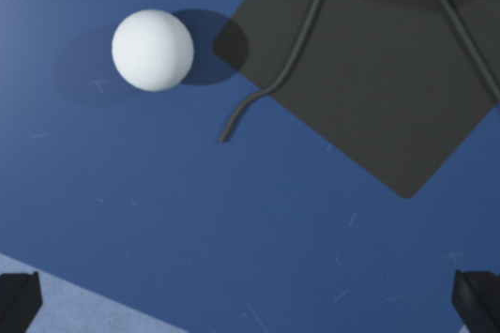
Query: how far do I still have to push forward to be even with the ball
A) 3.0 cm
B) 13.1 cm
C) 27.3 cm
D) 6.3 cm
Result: C
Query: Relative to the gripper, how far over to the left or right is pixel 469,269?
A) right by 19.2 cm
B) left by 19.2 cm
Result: A
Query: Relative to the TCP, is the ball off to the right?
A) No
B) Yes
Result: A
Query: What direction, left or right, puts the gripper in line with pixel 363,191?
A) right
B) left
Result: A
